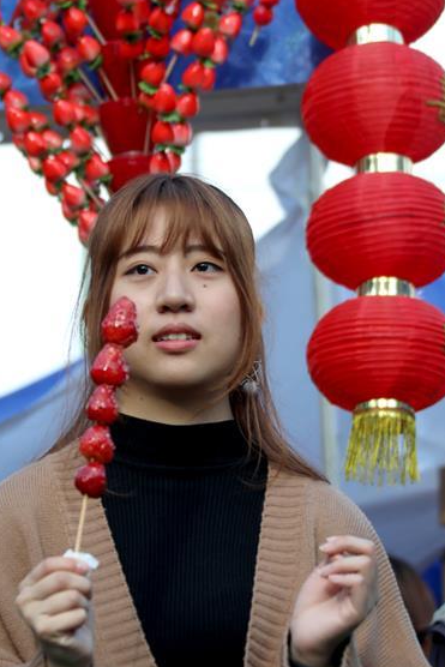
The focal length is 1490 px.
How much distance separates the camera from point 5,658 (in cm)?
184

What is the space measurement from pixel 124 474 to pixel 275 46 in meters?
2.16

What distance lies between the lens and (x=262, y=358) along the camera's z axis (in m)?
2.15

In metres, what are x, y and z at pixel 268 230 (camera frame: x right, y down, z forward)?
(0.13, -0.30, 4.34)

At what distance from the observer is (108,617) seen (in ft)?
6.03

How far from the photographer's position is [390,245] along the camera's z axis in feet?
10.8

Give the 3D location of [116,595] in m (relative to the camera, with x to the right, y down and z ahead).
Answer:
(-0.13, 0.33, 1.85)

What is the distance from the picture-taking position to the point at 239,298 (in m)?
2.04

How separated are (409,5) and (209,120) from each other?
88 cm

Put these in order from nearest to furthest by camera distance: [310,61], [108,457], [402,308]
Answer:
[108,457]
[402,308]
[310,61]

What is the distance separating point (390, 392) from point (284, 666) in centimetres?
157

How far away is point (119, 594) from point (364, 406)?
1505mm

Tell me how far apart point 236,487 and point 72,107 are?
180 cm

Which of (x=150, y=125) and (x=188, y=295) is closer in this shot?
(x=188, y=295)

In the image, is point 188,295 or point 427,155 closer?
point 188,295

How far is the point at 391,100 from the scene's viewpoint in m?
3.38

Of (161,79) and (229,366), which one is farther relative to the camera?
(161,79)

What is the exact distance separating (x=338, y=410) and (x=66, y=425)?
7.42 feet

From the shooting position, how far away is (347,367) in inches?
128

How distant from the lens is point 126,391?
6.66 ft

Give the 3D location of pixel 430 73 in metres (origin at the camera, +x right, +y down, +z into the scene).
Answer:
(0.48, -0.60, 3.43)

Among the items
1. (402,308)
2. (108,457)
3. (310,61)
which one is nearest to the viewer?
(108,457)

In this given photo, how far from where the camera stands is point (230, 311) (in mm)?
2015
